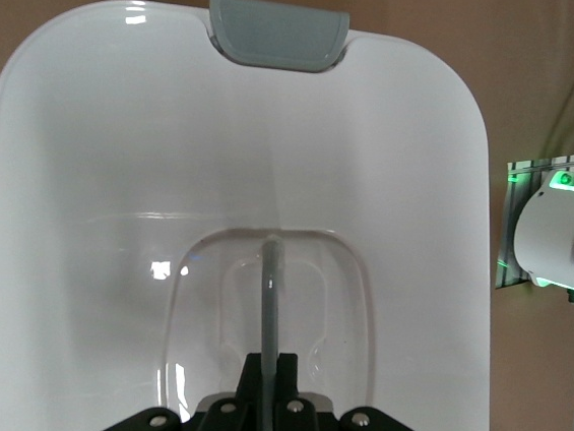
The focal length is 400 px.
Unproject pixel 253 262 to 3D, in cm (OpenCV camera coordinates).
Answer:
(-1.6, 2.3, 19.5)

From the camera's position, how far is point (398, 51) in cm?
20.1

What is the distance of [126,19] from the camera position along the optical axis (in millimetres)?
170

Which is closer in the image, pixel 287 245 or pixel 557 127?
pixel 287 245

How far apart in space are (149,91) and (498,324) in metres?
0.626

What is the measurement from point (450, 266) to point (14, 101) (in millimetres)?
217

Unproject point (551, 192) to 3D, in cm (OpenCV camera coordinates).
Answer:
(37.8, -3.3, 55.3)

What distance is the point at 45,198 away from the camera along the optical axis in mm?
169

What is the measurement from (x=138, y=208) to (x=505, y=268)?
581mm

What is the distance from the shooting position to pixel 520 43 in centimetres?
51.0

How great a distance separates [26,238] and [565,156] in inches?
27.30

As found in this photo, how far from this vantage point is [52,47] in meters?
0.164

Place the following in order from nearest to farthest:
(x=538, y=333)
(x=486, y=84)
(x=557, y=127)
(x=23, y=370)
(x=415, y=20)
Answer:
1. (x=23, y=370)
2. (x=415, y=20)
3. (x=486, y=84)
4. (x=557, y=127)
5. (x=538, y=333)

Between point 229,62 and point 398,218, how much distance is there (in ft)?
0.377

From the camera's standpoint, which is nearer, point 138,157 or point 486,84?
point 138,157

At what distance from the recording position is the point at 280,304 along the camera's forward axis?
0.646ft

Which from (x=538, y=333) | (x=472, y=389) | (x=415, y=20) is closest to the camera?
(x=472, y=389)

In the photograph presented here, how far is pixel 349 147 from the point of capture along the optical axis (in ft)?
0.664

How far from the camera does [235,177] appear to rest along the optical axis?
19.3 cm

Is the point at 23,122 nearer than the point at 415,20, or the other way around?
the point at 23,122

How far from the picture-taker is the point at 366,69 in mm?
200

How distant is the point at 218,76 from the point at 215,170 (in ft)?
0.141

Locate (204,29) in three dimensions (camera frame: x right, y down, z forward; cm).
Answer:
(-3.7, -8.4, 18.0)
